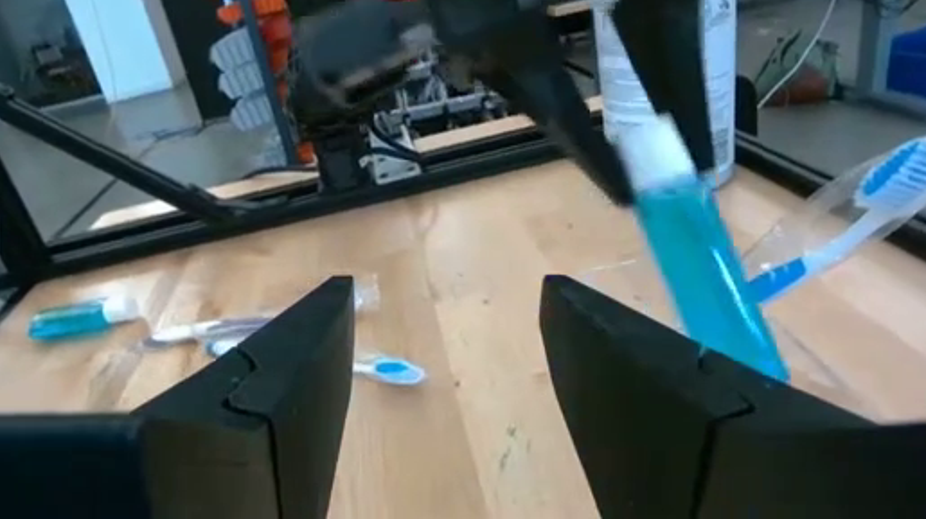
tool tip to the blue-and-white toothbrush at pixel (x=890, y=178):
7.0 inches
